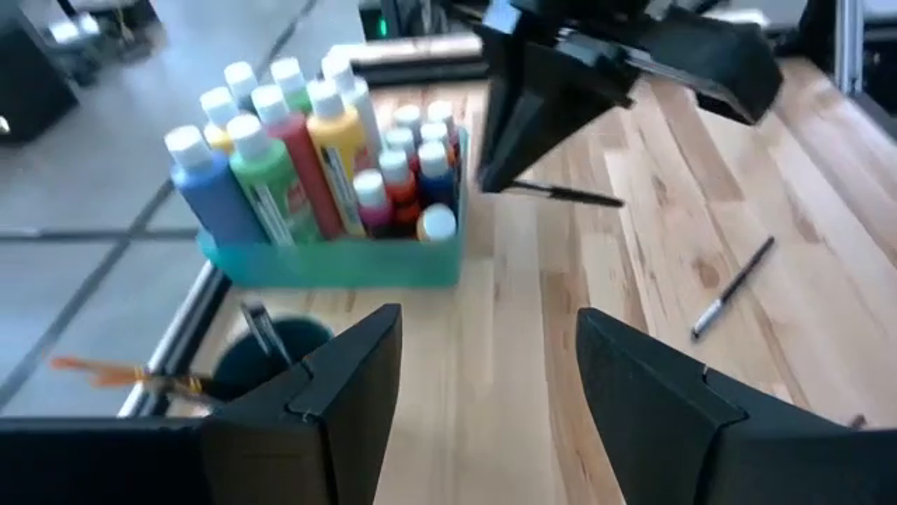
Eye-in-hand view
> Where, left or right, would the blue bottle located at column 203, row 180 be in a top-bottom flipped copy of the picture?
Left
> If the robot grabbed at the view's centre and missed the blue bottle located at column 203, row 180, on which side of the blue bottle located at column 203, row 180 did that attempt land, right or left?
Right
